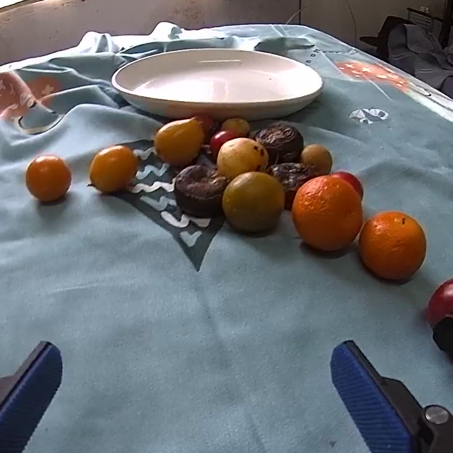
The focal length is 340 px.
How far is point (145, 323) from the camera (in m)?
0.17
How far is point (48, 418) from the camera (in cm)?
13.5
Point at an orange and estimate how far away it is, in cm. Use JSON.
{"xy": [326, 211], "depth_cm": 18.8}
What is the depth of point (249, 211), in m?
0.21
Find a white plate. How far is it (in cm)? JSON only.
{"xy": [181, 83], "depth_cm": 41.7}
